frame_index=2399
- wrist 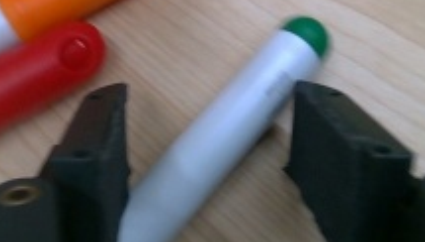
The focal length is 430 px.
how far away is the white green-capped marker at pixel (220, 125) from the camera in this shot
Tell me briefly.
About 10.4cm from the camera.
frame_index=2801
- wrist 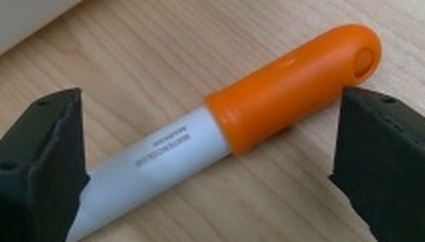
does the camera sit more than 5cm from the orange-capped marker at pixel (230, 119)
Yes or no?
Yes
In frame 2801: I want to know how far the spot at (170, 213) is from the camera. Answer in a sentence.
It's about 11.7cm away.
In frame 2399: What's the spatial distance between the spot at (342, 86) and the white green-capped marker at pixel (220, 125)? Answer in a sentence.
I get 3.8cm.
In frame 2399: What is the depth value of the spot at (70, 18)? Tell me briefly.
11.1cm.
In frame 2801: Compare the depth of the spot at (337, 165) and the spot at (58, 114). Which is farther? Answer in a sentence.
It's the spot at (337, 165).
